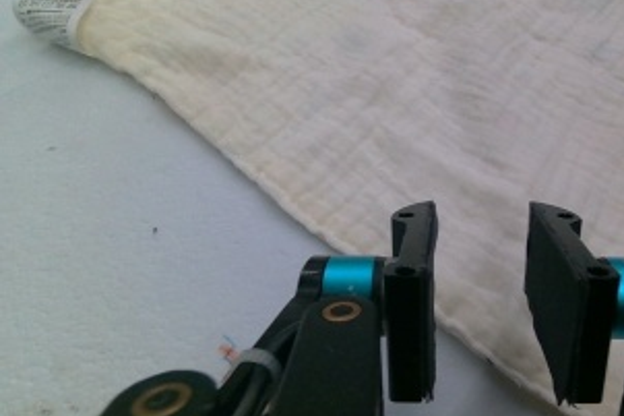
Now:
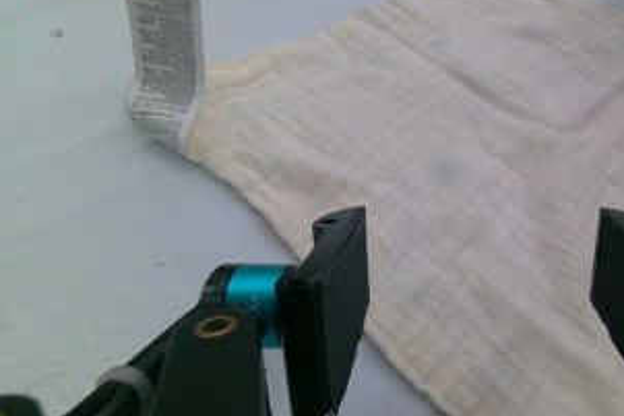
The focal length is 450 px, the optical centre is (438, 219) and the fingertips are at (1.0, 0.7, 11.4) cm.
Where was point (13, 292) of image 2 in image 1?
out of view
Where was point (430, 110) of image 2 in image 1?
out of view
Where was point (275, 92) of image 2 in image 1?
out of view
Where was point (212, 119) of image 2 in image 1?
[107, 16]
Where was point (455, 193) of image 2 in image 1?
[362, 58]
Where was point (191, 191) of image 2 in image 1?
[86, 82]
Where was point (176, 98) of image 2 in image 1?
out of view
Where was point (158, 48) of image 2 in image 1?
out of view
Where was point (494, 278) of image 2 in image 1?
[400, 128]
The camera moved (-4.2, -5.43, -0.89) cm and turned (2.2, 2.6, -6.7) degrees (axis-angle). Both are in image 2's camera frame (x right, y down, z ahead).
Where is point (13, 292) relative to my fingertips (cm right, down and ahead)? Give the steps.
In image 1: out of view, so can't triangulate
Estimated depth ≈ 15.1 cm
Right of the camera = (x - centre x) * depth / focal length = (13 - 438) * 15.1 / 450 = -14.3 cm
Down from the camera = (y - centre y) * depth / focal length = (292 - 219) * 15.1 / 450 = 2.4 cm
Offset = (right, down, depth) - fingertips = (-14.3, 2.4, 15.1) - (1.0, 0.7, 11.4) = (-15.3, 1.7, 3.7) cm
Between the fingers? no
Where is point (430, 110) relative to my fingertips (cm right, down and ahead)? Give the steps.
In image 1: out of view, so can't triangulate
Estimated depth ≈ 24.0 cm
Right of the camera = (x - centre x) * depth / focal length = (430 - 438) * 24.0 / 450 = -0.4 cm
Down from the camera = (y - centre y) * depth / focal length = (110 - 219) * 24.0 / 450 = -5.8 cm
Offset = (right, down, depth) - fingertips = (-0.4, -5.8, 24.0) - (1.0, 0.7, 11.4) = (-1.4, -6.5, 12.6) cm
Between the fingers? no
